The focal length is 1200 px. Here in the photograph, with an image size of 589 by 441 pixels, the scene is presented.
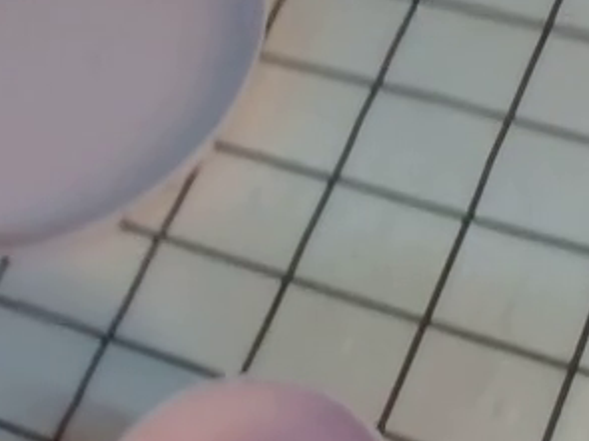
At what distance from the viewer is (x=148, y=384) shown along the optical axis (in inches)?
15.35

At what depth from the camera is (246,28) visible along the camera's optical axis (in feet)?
1.413

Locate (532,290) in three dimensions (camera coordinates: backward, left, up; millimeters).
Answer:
(-373, -74, -22)

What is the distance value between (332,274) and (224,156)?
60 millimetres

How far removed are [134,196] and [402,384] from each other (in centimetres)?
11.5

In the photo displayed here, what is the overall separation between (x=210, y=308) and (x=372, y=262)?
56mm

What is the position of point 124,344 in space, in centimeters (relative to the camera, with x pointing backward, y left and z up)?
(-39.8, 5.6, -4.1)

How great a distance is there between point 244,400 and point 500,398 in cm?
7.9

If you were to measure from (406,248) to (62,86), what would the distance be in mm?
142

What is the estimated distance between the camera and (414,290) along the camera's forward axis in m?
0.380

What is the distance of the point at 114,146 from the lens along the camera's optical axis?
42.7cm

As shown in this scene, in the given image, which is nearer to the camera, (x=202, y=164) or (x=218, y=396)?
(x=218, y=396)

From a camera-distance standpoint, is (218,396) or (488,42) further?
(488,42)

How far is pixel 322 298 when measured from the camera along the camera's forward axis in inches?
15.22

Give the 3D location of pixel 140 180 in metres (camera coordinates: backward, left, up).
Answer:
(-0.418, 0.053, 0.014)

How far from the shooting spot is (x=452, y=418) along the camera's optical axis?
1.184ft

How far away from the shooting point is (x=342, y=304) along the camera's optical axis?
0.384 meters

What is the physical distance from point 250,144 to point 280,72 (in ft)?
0.095

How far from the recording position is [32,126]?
0.436m

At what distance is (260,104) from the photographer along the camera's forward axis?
16.60 inches
